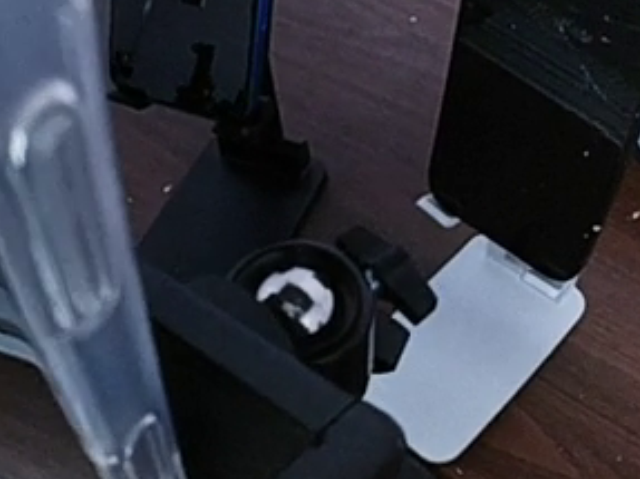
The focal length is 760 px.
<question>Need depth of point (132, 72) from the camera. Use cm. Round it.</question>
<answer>31 centimeters</answer>
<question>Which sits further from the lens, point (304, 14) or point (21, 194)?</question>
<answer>point (304, 14)</answer>
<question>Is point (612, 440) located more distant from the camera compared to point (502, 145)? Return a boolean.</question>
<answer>true</answer>
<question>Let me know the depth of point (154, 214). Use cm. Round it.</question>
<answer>40 centimeters</answer>
